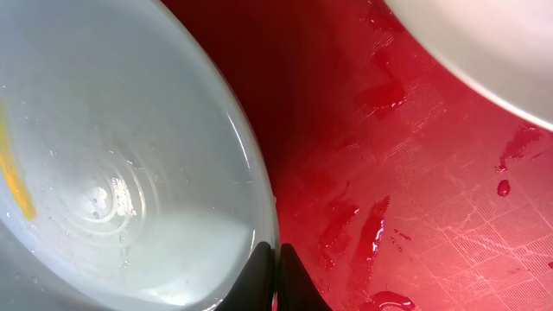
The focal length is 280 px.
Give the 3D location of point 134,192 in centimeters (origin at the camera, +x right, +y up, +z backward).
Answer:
(-5.7, -1.5, -11.4)

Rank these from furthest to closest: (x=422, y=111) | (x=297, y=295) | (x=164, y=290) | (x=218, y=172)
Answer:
(x=164, y=290) > (x=218, y=172) > (x=422, y=111) > (x=297, y=295)

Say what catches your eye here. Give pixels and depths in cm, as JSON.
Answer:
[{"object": "red tray floor", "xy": [371, 225], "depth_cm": 9.9}, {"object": "plate", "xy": [113, 155], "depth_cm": 11.1}, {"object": "wet tray", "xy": [415, 174], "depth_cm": 8.9}]

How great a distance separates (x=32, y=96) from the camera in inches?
4.38

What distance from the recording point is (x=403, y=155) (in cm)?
8.8

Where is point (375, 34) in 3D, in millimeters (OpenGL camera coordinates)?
(29, 34, -79)

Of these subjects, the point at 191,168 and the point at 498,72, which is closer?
the point at 498,72

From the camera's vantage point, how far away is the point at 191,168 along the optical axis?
10.6cm

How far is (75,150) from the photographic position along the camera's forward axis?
0.115 m

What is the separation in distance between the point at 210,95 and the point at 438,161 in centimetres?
7.7

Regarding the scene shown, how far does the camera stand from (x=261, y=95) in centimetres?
9.4

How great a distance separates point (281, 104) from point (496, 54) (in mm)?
59

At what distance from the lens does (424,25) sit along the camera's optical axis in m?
0.069

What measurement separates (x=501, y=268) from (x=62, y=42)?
17.3 centimetres

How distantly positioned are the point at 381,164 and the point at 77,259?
14.3 cm

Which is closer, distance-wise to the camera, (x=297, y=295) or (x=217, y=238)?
(x=297, y=295)

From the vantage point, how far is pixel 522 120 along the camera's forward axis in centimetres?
7.7

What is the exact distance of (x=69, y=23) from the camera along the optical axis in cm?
9.9
